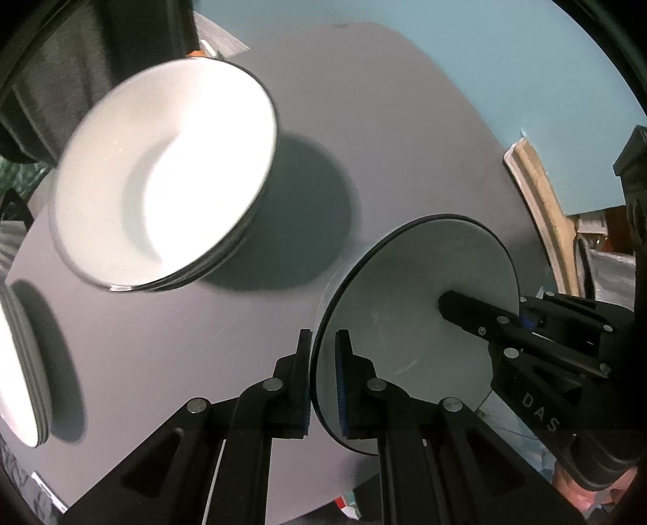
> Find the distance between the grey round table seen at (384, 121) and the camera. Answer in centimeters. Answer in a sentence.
Relative to the camera, the grey round table seen at (384, 121) sits at a depth of 17.4 cm.
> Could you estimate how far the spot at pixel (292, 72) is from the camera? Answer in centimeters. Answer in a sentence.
The range from the camera to the spot at pixel (292, 72) is 16.1 cm.
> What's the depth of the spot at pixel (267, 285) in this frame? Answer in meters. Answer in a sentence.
The range from the camera to the spot at pixel (267, 285) is 0.151 m.
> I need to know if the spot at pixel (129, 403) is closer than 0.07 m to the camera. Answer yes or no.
No
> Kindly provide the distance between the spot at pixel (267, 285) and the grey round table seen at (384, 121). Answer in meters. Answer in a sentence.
The vector from the spot at pixel (267, 285) to the grey round table seen at (384, 121) has a length of 0.160 m.
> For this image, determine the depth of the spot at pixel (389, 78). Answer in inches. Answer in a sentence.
The z-distance from the camera to the spot at pixel (389, 78) is 7.1 in.
